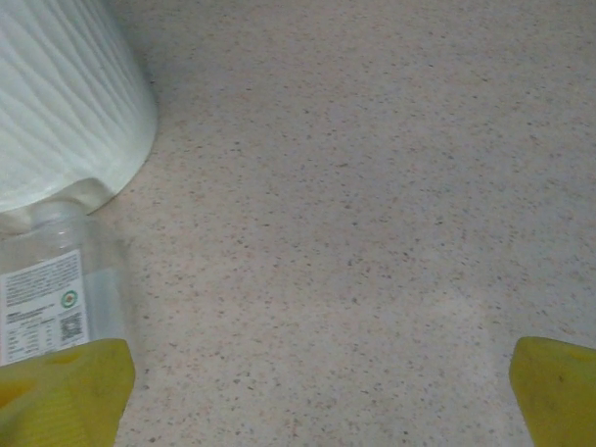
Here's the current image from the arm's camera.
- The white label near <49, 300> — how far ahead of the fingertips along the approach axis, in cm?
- Close to 14.9 centimeters.
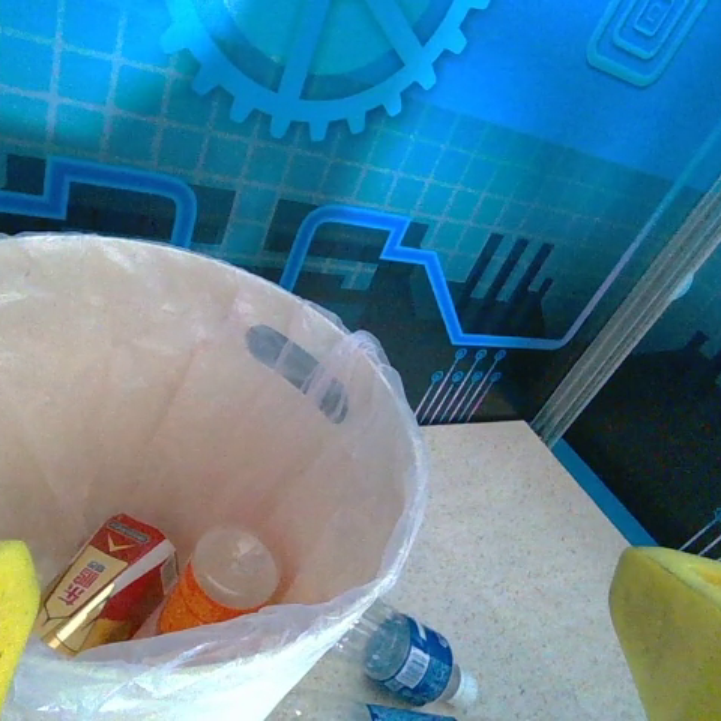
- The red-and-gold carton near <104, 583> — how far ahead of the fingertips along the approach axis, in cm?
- Close to 22.3 centimeters.
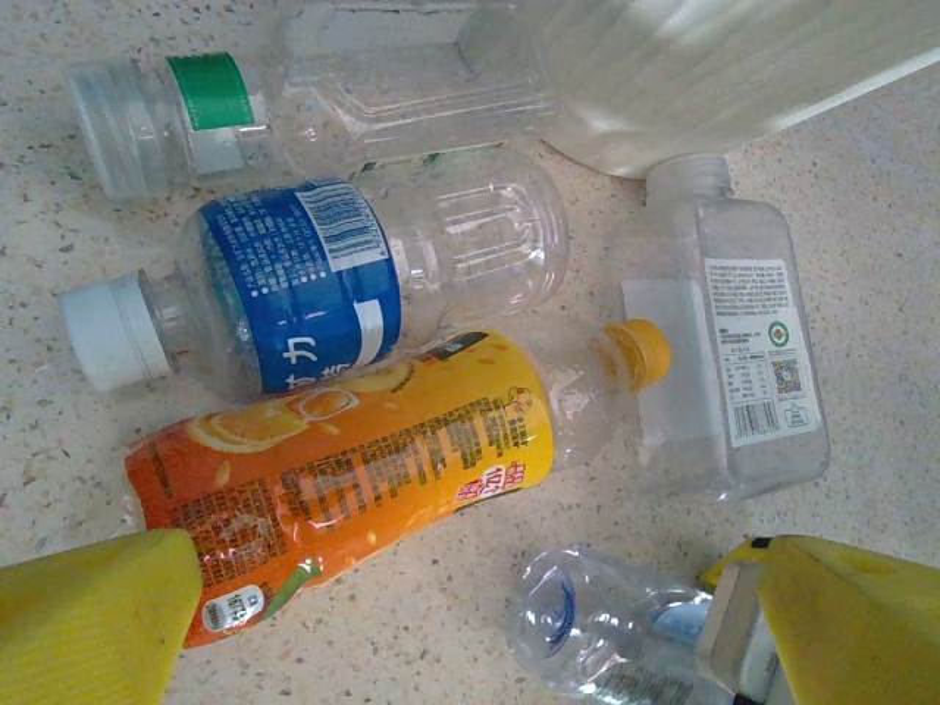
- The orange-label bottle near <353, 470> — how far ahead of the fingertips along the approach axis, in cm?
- Close to 6.1 centimeters.
